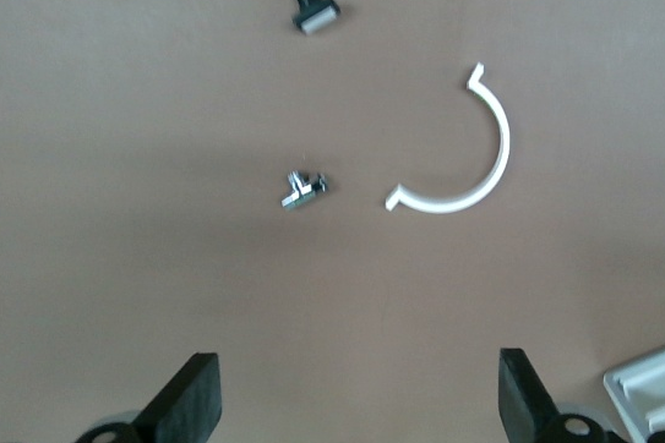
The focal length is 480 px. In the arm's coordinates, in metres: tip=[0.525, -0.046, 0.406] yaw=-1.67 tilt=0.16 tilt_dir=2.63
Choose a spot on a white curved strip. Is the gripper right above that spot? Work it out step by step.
White curved strip: pixel (405, 196)
Where the gripper would land: (405, 154)
Offset right in the picture ≈ 0.001 m
Offset up in the picture ≈ -0.048 m
Picture right, in the arm's axes = (cos(yaw), sin(yaw)) = (cos(-1.67), sin(-1.67)) = (-0.099, -0.995)
Picture up, in the arm's axes = (-sin(yaw), cos(yaw)) = (0.995, -0.099)
Move = offset right · picture right + offset up · picture up = 0.001 · (-0.099, -0.995) + (-0.048) · (0.995, -0.099) = (-0.048, 0.004) m
New position = tip + move = (0.525, -0.046) + (-0.048, 0.004) = (0.477, -0.042) m
Length of the move = √((-0.048)² + 0.004²) = 0.048 m
Lined up (within 0.02 m)? 0.048 ≥ 0.02, so no
